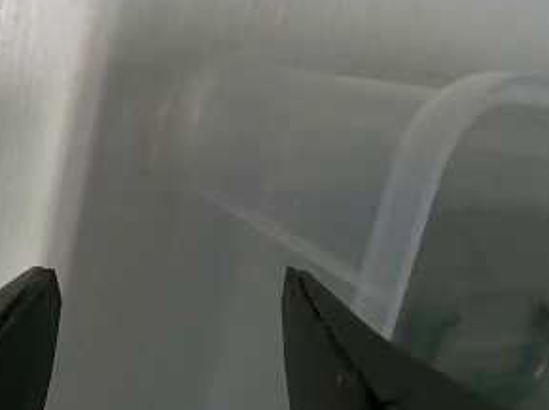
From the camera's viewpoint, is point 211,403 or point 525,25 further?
point 525,25

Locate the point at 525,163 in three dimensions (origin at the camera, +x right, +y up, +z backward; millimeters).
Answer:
(114, 19, -350)

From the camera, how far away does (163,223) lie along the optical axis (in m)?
0.24

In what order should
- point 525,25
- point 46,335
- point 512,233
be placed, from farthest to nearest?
point 512,233 > point 525,25 > point 46,335

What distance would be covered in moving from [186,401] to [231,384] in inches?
1.10

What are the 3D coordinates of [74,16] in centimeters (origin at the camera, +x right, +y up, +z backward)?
(-5.5, 5.2, -19.9)

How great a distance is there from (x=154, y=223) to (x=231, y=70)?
5.5 centimetres

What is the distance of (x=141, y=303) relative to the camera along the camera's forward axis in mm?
244

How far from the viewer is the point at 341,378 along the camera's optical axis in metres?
0.09

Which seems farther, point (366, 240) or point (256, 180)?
point (256, 180)

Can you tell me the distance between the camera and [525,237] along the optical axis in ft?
1.21

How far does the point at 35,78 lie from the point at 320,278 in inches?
3.78

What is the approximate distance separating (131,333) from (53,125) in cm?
7.8

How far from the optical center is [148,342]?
251mm

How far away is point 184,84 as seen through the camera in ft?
0.75

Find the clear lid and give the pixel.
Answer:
[540, 229]

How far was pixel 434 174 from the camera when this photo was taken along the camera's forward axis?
0.477 ft

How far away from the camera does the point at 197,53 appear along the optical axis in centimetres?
22.7
